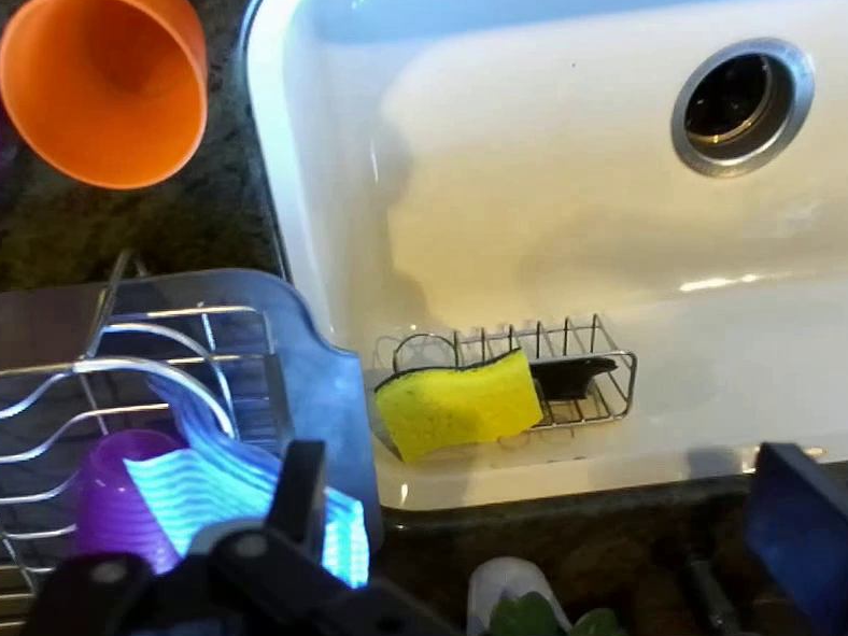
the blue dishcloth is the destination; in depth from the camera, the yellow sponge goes closer
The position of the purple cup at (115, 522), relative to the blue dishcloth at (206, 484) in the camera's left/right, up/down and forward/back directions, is 1.9 inches to the left, 0.8 inches down and 0.4 inches forward.
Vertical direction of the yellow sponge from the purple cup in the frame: up
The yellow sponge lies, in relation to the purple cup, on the right side of it in the image.
